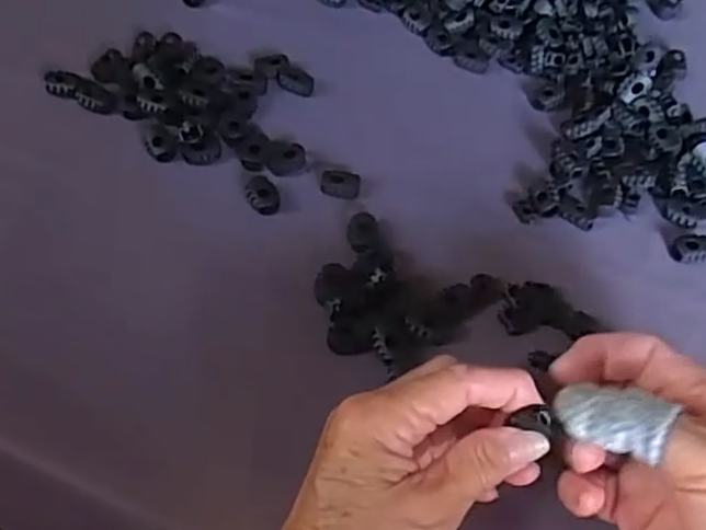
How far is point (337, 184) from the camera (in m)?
0.41
